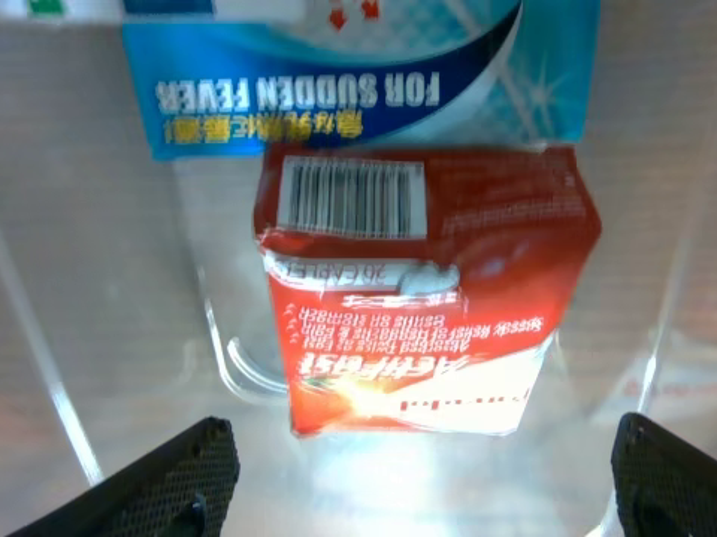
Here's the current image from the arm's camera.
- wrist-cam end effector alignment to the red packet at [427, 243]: 0.4 centimeters right and 3.0 centimeters up.
